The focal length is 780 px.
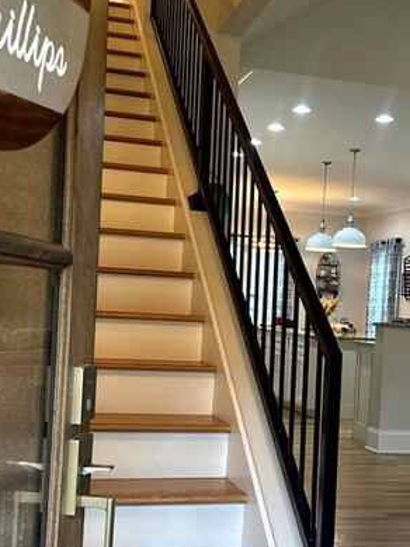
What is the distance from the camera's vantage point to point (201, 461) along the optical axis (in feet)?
9.03

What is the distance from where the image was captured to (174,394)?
118 inches

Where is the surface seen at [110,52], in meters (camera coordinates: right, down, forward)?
(-0.65, -1.52, 5.60)

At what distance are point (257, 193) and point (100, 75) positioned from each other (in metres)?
1.83

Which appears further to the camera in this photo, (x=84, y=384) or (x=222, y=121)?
(x=222, y=121)

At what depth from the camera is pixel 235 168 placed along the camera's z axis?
335 cm

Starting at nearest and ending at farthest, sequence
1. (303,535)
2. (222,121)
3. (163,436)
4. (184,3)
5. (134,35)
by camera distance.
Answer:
(303,535)
(163,436)
(222,121)
(184,3)
(134,35)

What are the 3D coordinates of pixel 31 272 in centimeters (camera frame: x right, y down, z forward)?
(-21, 0, 98)

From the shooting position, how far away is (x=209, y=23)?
5.58 m

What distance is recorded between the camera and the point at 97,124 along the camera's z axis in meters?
1.14

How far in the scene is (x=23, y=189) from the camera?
37.5 inches

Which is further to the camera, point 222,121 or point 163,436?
point 222,121

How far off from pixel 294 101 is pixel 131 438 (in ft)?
16.7

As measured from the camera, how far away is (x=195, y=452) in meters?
2.75

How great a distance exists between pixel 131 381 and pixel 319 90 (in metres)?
4.42

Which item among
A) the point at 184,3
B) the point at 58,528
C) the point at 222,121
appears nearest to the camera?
the point at 58,528

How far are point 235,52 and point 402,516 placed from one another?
10.9ft

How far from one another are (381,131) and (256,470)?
20.2 ft

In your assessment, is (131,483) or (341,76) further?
(341,76)

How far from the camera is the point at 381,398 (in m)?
6.52

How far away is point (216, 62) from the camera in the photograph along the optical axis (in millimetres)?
3417

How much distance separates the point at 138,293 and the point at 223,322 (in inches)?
23.3

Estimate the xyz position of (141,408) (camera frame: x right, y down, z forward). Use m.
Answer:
(-0.24, 0.52, 2.98)
